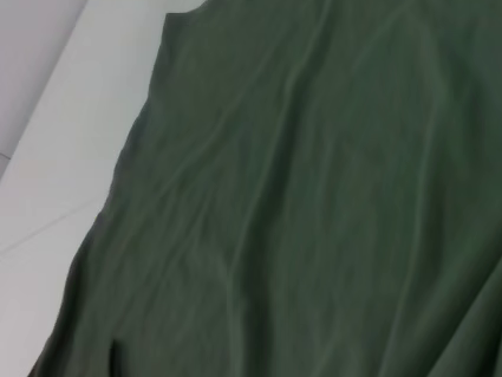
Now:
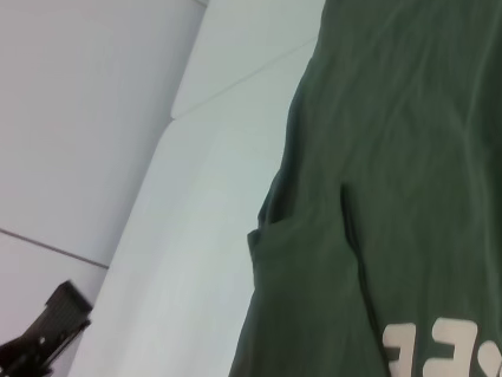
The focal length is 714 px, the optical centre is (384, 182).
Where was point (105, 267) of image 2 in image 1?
out of view
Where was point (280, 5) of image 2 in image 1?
[80, 157]
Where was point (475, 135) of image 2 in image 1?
[236, 286]
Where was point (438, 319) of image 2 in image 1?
out of view
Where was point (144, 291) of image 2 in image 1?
out of view
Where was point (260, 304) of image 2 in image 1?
out of view
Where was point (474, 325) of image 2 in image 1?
out of view
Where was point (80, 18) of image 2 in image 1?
out of view
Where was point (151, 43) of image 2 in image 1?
out of view
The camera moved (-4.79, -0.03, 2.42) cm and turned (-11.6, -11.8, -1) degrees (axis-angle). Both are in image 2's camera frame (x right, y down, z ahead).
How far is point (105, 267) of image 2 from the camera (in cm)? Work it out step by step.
In image 1: out of view, so can't triangulate
Depth ≈ 90.4 cm
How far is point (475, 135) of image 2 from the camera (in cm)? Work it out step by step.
In image 1: (236, 286)
Lens distortion: small
With the camera's turn undone = (236, 286) rotated by (11.6, 11.8, 1) degrees = (386, 138)
Disparity in x = 386 - 475 = -89 px
Pixels from centre = 386 - 384 = 2 px
Depth = (focal length · move right - pixels from centre · move ahead) / disparity = (714 · (-4.79) - 2 · 2.42) / (-89) = (-3420.06 - 4.84) / (-89) = -3424.9 / (-89) = 38.5 cm
